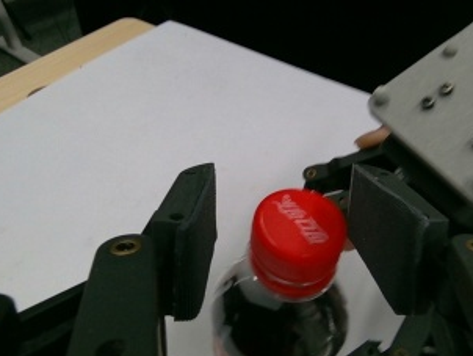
Input: Scanning the photo from top to bottom, do you reach the bottle at x=279, y=316 before the red cap at x=298, y=232?
A: no
B: yes
Output: A: no
Input: If you scatter-plot the objects' pixel coordinates on matplotlib's default y-up axes without inverting them, which of the bottle at x=279, y=316 or the red cap at x=298, y=232 is plotted higher?
A: the red cap
B: the bottle
Output: B: the bottle
